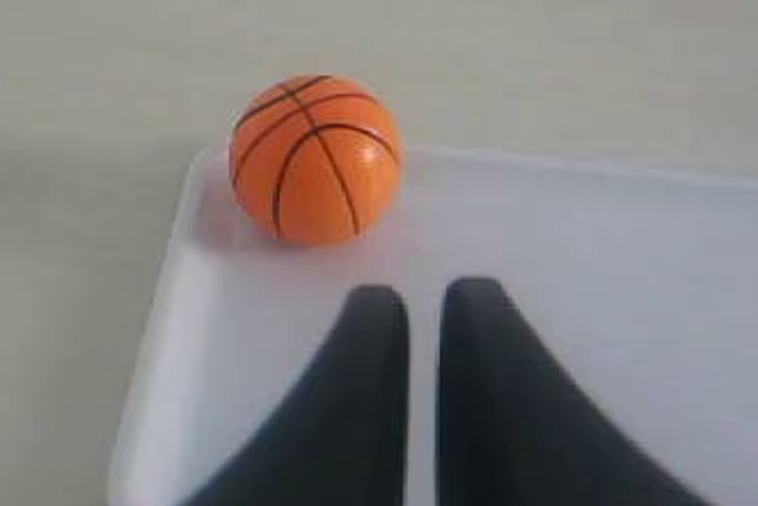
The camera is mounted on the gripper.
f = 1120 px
Planning a pinch grasp: is the orange ball at (317, 159) narrower than the 100 mm finger gap?
Answer:
yep
If you measured straight from the white tray at (681, 374) to the orange ball at (317, 159) with a ruler, what would you get?
Answer:
about 141 mm
